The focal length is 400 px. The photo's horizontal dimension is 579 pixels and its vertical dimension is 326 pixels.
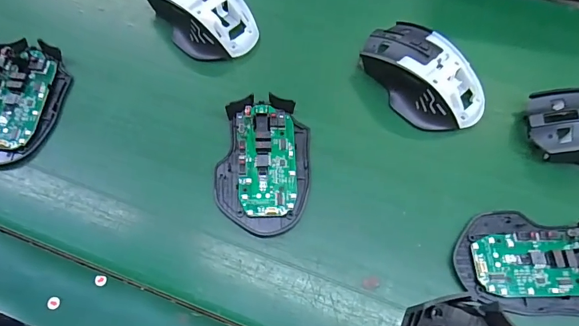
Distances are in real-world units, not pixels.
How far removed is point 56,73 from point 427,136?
0.328 metres

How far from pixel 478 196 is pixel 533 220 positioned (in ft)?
0.137

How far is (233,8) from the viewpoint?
0.374 meters

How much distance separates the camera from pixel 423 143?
0.345 metres

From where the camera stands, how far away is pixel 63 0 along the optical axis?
0.394 metres

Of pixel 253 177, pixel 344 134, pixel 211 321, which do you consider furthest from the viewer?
pixel 344 134

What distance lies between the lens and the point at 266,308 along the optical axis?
0.278 m

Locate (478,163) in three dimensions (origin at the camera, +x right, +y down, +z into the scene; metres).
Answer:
(0.156, 0.001, 0.339)

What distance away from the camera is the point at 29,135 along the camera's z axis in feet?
1.059

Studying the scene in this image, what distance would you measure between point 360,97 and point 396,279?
161 millimetres

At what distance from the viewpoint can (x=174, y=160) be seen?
0.323 m

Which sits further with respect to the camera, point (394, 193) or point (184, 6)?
point (184, 6)

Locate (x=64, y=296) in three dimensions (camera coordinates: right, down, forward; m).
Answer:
(-0.161, 0.095, 0.275)

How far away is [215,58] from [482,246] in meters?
0.271

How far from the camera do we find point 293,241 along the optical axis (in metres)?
0.301

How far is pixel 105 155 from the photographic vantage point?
0.324 metres

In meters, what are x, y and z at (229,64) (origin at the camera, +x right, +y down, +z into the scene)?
(-0.055, -0.090, 0.371)

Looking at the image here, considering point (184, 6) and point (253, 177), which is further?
point (184, 6)

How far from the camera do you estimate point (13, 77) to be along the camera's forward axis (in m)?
0.339

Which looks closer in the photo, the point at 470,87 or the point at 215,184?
the point at 215,184

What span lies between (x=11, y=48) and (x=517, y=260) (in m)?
0.443

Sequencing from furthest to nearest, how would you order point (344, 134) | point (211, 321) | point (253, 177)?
1. point (344, 134)
2. point (253, 177)
3. point (211, 321)
